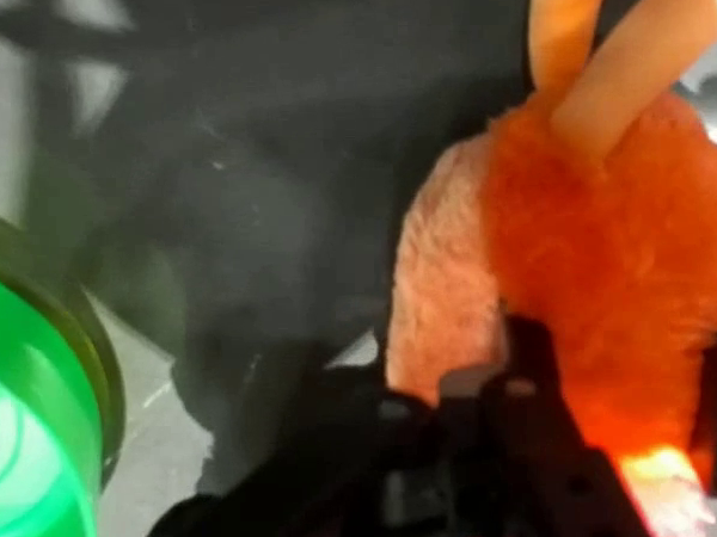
Comparing the spot at pixel [302, 11] with the spot at pixel [255, 304], the object at greater depth is the spot at pixel [255, 304].
Of the spot at pixel [604, 187] and the spot at pixel [434, 128], the lower depth value goes to the spot at pixel [604, 187].
The spot at pixel [506, 294] and the spot at pixel [604, 187] sit about 25 millimetres from each other.
The spot at pixel [506, 294] appears at a camera distance of 153 millimetres.
The distance from the camera to the spot at pixel [247, 203] is 217 millimetres.
Measured in 3D, the distance from the spot at pixel [247, 203] to the spot at pixel [302, 11] is 48 millimetres.
From the viewpoint of this photo, the spot at pixel [263, 312] is 230 millimetres away.
